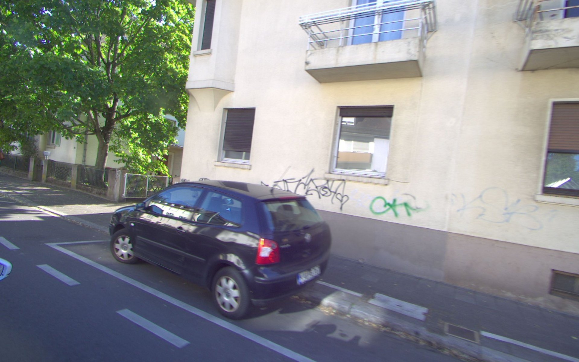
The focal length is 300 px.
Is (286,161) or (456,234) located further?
(286,161)

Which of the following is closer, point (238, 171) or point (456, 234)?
point (456, 234)

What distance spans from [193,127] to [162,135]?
1585 mm

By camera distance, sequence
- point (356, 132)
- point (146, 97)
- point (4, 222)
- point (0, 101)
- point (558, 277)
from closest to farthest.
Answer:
point (558, 277) < point (4, 222) < point (146, 97) < point (356, 132) < point (0, 101)

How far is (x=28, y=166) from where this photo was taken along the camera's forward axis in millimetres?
15519

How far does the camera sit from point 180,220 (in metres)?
3.97

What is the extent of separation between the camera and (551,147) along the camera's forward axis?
5.09 metres

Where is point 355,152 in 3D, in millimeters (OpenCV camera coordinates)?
(2511, -1363, 11451)

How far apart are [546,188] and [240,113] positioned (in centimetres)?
709

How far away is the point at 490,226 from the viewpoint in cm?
538

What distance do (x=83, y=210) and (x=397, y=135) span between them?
921cm

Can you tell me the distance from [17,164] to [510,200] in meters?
21.9

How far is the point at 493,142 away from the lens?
5396 millimetres

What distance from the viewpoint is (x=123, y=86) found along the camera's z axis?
8656 mm

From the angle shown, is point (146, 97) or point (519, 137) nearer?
point (519, 137)

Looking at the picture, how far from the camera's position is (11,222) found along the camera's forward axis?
21.5ft

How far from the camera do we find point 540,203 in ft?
16.5

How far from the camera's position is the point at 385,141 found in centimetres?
1123

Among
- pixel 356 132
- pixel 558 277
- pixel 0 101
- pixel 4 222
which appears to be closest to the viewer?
pixel 558 277

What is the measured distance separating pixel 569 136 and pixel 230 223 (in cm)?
576

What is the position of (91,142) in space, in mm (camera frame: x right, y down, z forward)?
(-11679, -2637, 17409)

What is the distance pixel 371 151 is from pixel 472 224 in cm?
576

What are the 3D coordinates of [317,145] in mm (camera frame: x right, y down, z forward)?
(636, -1002, 7105)
